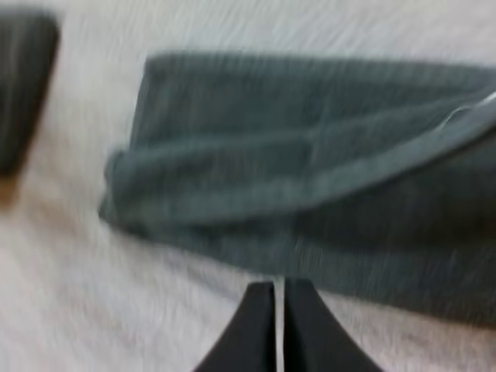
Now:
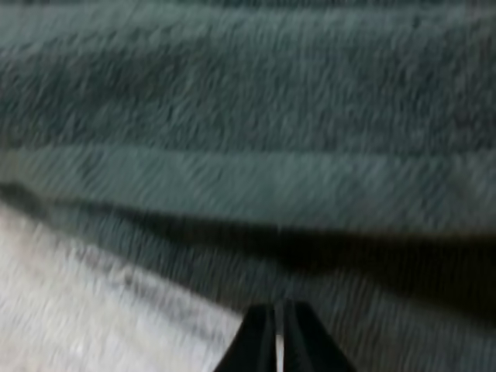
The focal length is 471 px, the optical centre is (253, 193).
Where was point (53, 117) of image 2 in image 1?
[154, 184]
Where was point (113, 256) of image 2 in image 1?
[177, 260]
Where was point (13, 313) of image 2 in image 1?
[118, 311]
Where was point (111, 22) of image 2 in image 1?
[184, 140]
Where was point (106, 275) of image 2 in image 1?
[173, 274]
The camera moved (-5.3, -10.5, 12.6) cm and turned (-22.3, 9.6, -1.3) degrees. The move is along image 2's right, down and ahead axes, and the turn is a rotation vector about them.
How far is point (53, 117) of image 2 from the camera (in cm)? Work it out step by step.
In image 1: (154, 184)
Lens distortion: small
Without the rotation = (154, 184) rotated by (22.3, -9.6, 1.3) degrees = (56, -21)
Shift in y = -21 - 117 = -138 px
Pixels from centre = -21 - 193 = -214 px
Depth = (focal length · move down - pixels from centre · move ahead) / shift = (471 · (-10.5) - (-214) · 12.6) / (-138) = (-4945.5 - (-2696.4)) / (-138) = -2249.1 / (-138) = 16.3 cm
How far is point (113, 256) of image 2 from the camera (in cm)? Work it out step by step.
In image 1: (177, 260)
Lens distortion: small
Without the rotation = (177, 260) rotated by (22.3, -9.6, 1.3) degrees = (90, 69)
Shift in y = 69 - 256 = -187 px
Pixels from centre = 69 - 193 = -124 px
Depth = (focal length · move down - pixels from centre · move ahead) / shift = (471 · (-10.5) - (-124) · 12.6) / (-187) = (-4945.5 - (-1562.4)) / (-187) = -3383.1 / (-187) = 18.1 cm
